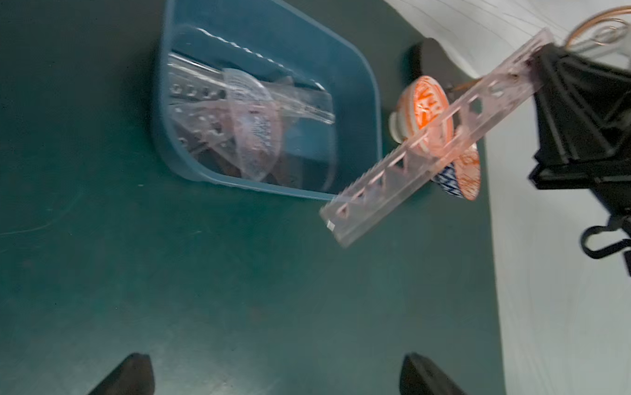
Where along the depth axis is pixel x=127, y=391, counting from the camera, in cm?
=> About 7.6 centimeters from the camera.
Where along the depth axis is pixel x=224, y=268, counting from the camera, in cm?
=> About 28.1 centimeters from the camera.
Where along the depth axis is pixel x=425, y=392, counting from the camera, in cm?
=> About 8.6 centimeters from the camera.
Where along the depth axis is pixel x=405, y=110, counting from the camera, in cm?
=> About 44.7 centimeters from the camera.
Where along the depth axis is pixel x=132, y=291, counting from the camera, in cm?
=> About 22.4 centimeters from the camera.
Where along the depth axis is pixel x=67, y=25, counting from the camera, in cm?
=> About 21.3 centimeters from the camera.
